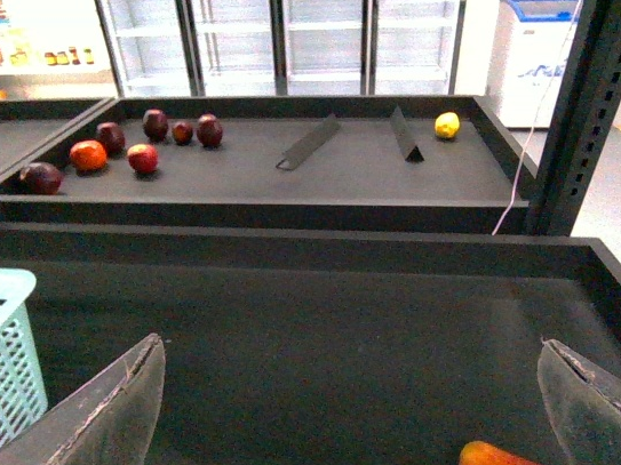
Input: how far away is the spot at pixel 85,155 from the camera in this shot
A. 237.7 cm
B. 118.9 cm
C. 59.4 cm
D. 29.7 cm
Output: B.
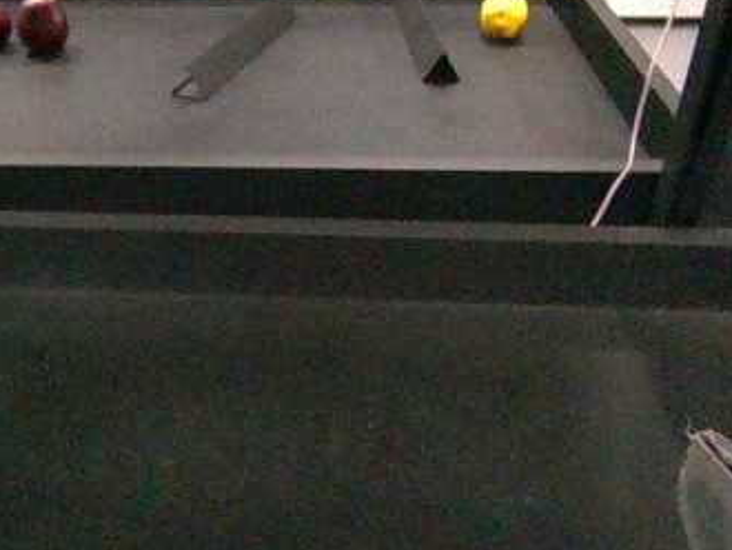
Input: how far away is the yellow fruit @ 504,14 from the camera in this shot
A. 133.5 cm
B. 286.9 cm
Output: A.
